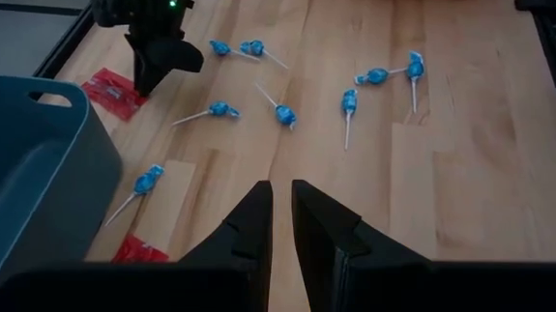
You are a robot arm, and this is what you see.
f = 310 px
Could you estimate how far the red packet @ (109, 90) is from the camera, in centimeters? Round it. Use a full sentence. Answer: Measured from the camera, the red packet @ (109, 90) is 48 cm away.
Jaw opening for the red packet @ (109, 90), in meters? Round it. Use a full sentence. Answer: The width of the red packet @ (109, 90) is 0.06 m.
